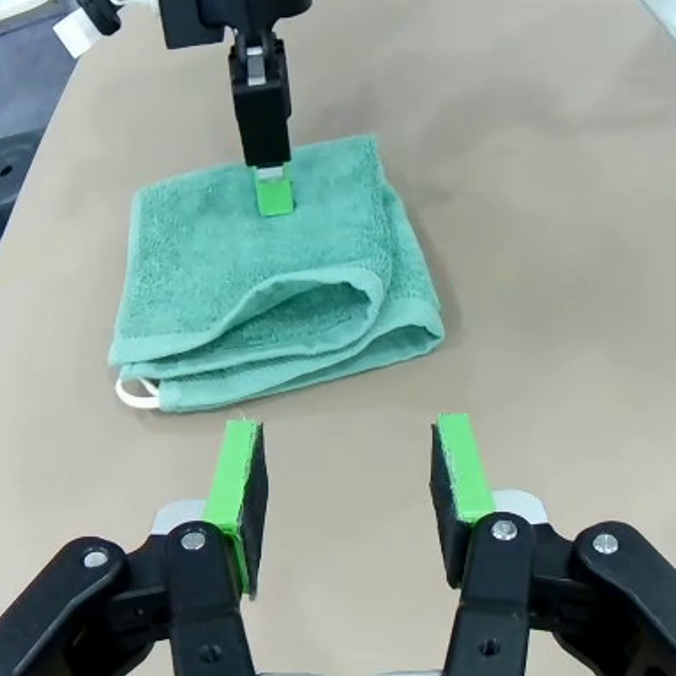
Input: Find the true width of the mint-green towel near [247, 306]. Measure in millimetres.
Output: 188
